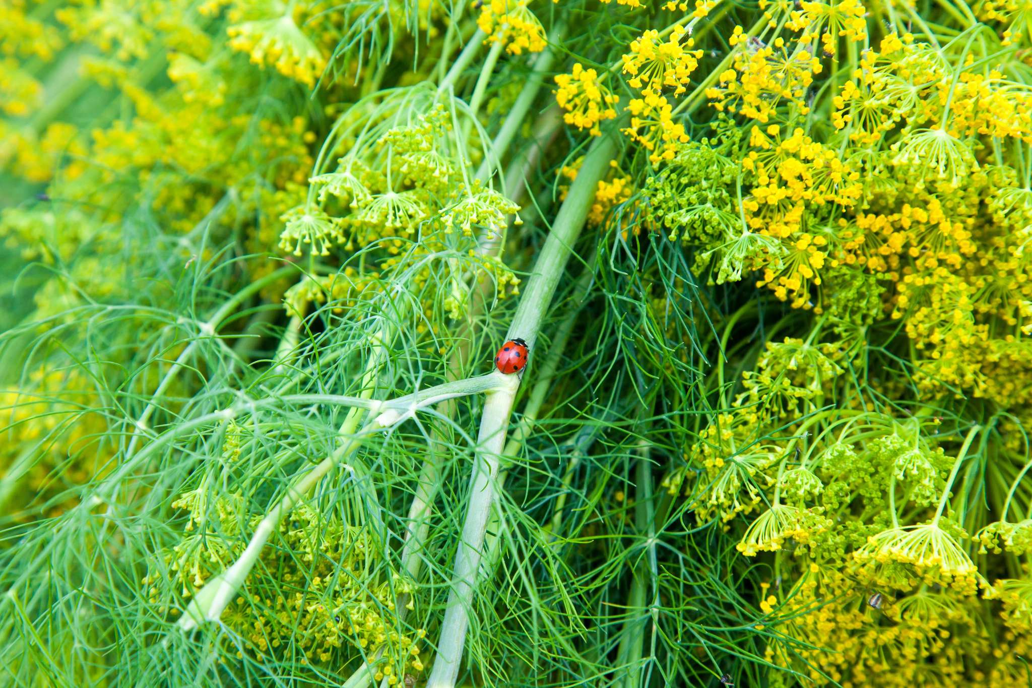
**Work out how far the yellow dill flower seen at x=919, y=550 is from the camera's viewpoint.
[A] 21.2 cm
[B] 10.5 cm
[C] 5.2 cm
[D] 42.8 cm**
[A] 21.2 cm

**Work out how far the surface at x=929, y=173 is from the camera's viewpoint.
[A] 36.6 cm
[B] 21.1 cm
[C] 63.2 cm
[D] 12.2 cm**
[B] 21.1 cm

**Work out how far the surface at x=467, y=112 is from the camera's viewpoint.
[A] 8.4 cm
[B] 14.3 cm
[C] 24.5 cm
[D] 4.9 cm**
[C] 24.5 cm

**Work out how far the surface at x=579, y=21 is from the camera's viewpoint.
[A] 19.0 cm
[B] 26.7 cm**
[B] 26.7 cm

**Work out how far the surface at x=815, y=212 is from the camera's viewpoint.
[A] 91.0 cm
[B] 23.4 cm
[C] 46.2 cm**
[B] 23.4 cm

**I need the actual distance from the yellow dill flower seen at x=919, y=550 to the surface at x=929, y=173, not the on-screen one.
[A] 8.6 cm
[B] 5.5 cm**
[A] 8.6 cm

